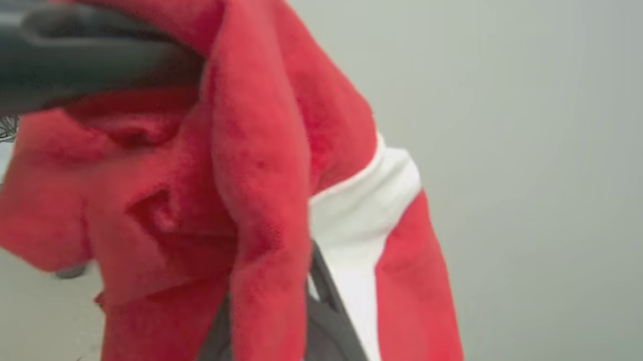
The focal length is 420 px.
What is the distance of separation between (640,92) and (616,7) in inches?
3.70

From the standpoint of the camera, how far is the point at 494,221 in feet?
1.895

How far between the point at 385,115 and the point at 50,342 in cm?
64.4

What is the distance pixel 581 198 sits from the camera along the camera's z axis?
0.527 meters

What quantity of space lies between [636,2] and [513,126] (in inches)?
6.54

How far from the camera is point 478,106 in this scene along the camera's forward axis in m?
0.546

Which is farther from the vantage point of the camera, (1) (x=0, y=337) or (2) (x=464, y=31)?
(1) (x=0, y=337)

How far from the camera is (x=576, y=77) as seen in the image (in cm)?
49.7

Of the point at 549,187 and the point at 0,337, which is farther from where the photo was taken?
the point at 0,337

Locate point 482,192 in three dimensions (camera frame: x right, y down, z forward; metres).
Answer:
(0.215, 0.017, 0.573)

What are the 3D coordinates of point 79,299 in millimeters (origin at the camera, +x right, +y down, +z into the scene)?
(-454, 220, 713)

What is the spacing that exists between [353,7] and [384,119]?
0.151m

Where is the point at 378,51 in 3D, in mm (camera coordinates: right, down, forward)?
(73, -170, 576)

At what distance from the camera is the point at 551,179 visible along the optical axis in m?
0.536

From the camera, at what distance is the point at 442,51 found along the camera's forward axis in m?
0.545

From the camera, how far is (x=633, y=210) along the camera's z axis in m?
0.509

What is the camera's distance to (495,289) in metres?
0.604

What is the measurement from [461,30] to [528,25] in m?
0.072

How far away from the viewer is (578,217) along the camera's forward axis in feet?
1.758

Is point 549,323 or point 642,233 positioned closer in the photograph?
point 642,233
